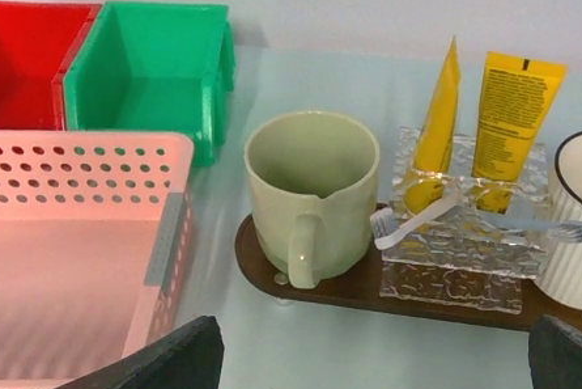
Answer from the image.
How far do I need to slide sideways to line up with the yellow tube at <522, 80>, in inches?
It's 3.4 in to the right.
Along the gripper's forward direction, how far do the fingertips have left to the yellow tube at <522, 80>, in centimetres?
Roughly 20.9 cm.
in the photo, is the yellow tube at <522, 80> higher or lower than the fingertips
The yellow tube at <522, 80> is higher in the photo.
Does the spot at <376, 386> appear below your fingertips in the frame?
Yes.
